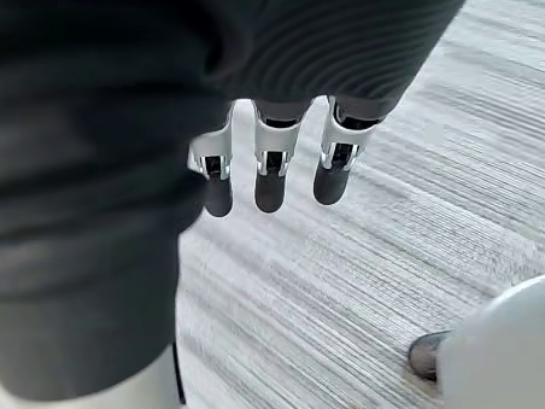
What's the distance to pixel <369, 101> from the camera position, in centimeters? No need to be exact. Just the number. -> 12
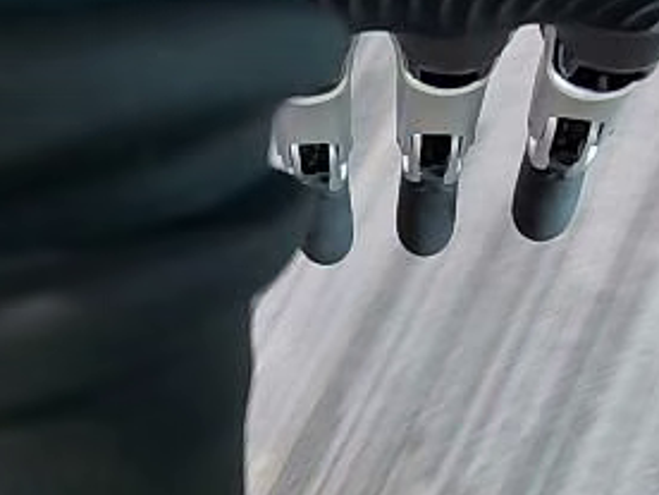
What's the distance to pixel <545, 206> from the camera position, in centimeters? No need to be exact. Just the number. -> 17
